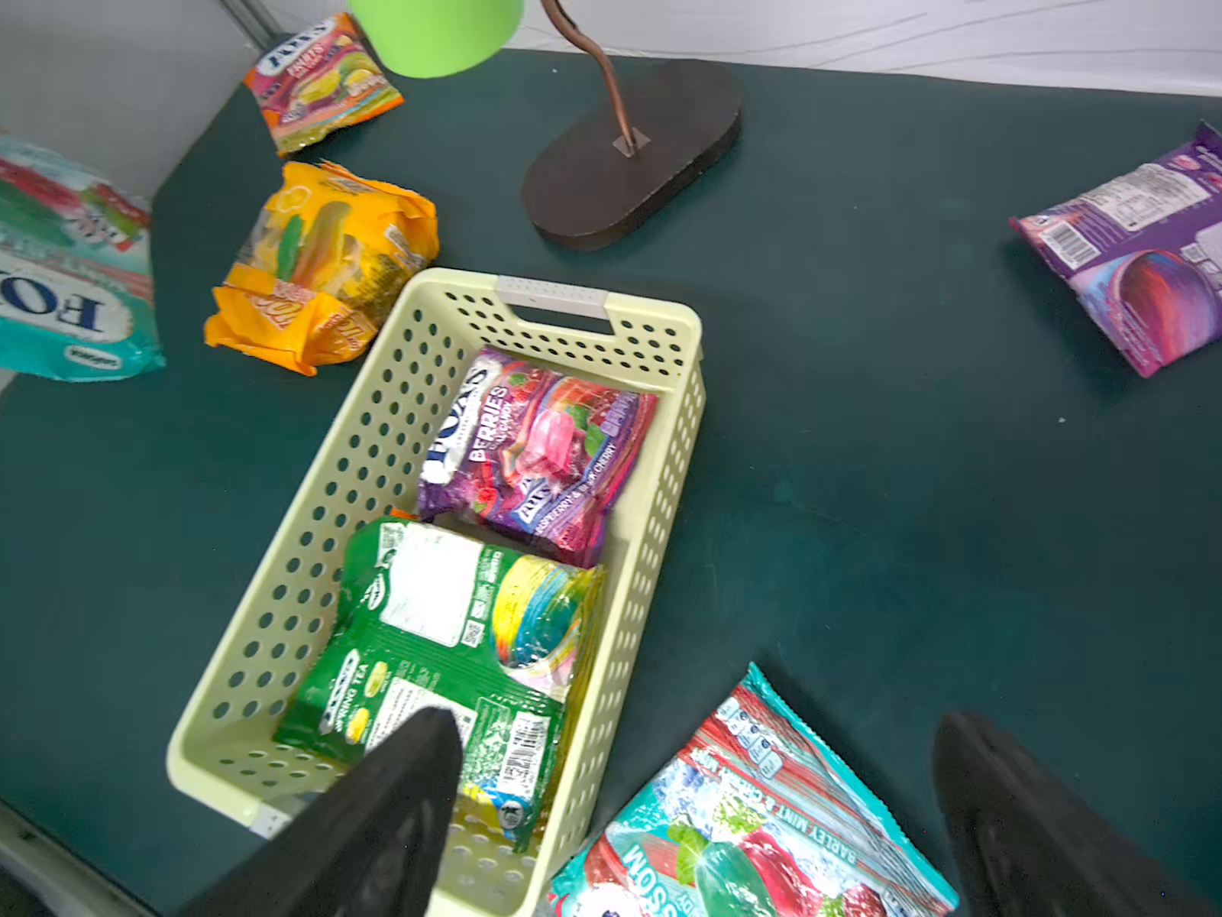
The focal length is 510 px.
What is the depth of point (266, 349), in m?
0.406
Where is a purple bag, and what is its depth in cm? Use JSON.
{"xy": [1187, 253], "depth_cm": 34.1}
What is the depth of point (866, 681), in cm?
29.9
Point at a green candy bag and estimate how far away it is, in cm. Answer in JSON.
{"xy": [464, 619], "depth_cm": 30.0}
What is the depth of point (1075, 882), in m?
0.062
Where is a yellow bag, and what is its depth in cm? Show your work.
Pixel: (342, 240)
Opposite edges: (274, 362), (376, 182)
Apparent size = √((376 - 274)² + (362 - 182)²) = 207 px
Actual size ≈ 16.6 cm
Distance = focal length · actual size / apparent size = 510 · 16.6 / 207 = 40.9 cm
